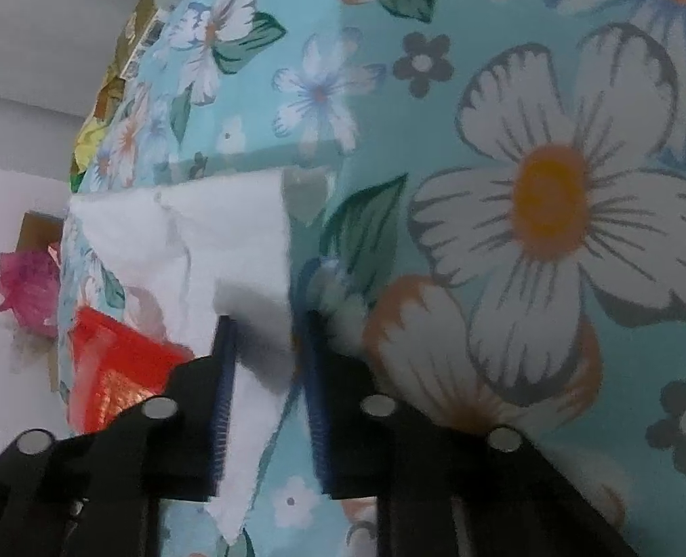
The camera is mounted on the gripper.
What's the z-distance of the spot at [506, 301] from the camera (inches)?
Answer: 3.1 inches
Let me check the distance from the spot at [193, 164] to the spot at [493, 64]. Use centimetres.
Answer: 13.7 centimetres
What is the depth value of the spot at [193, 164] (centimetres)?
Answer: 17.2 centimetres
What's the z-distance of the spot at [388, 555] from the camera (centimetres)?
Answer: 5.6 centimetres
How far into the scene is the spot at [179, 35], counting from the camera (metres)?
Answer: 0.194 metres
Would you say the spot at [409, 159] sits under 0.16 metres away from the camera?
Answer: yes
